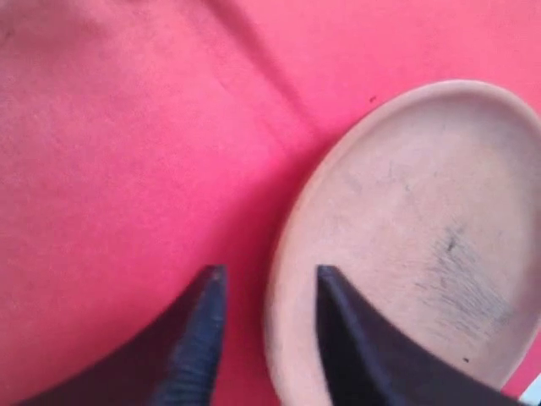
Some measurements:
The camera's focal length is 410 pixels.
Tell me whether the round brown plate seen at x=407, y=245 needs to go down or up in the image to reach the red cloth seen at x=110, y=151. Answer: Up.
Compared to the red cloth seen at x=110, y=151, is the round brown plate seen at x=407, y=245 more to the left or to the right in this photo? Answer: Right.
